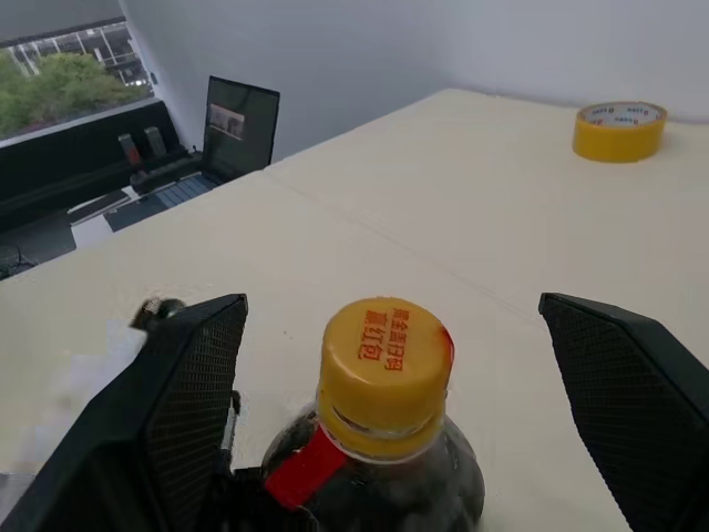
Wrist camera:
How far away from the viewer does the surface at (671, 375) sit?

2.5 in

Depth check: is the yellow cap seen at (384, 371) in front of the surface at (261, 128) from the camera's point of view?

yep

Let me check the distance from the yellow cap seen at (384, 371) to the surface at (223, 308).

1.4 in

